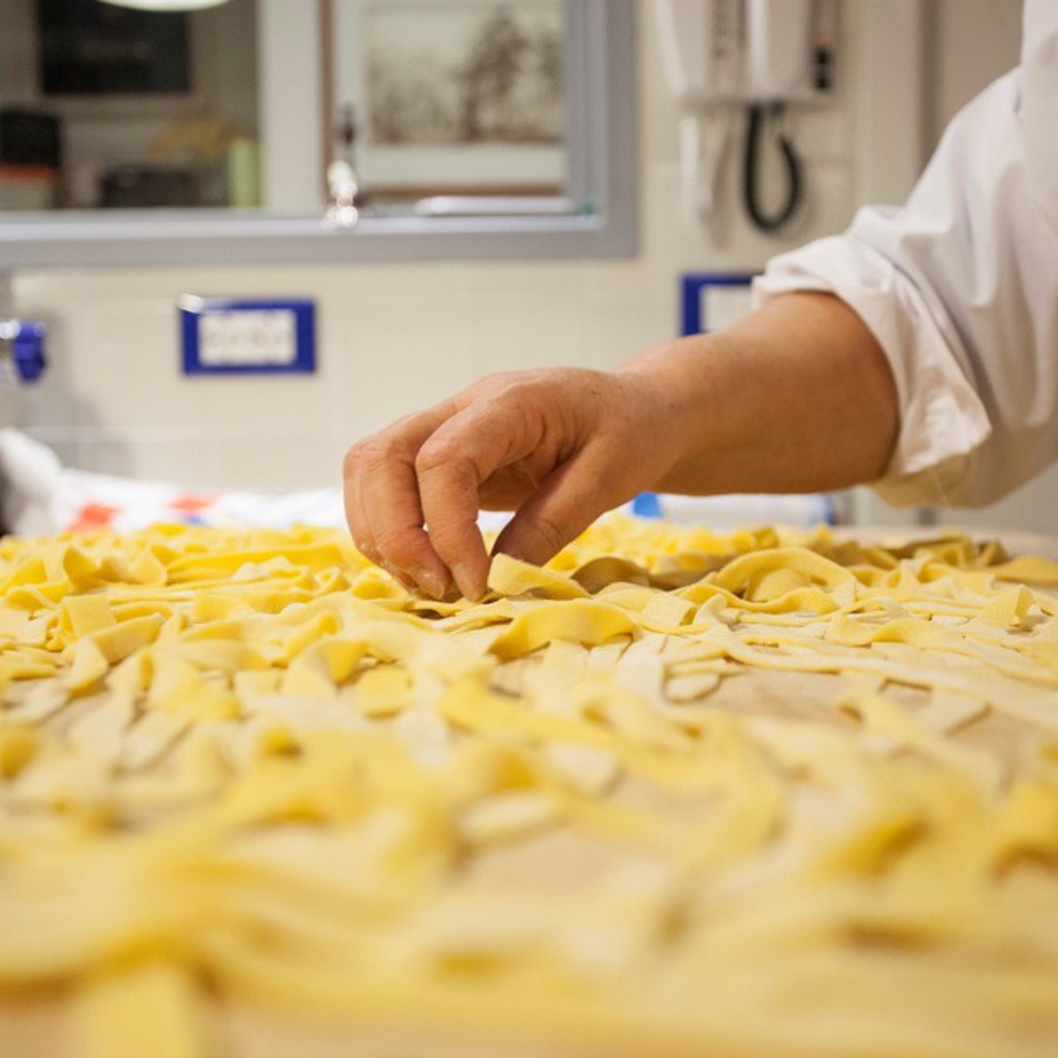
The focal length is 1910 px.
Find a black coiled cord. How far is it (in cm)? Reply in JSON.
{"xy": [754, 169], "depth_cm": 255.7}
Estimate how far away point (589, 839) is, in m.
0.810
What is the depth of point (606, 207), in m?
2.599
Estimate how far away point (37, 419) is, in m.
2.642
